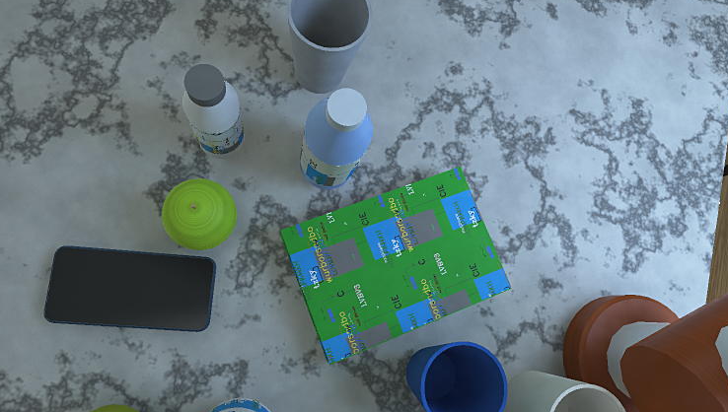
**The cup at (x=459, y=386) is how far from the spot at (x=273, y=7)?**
437 millimetres

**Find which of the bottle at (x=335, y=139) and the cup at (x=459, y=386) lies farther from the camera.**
The cup

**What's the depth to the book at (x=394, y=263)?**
469 millimetres

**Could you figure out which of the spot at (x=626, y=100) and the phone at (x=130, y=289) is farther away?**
The spot at (x=626, y=100)

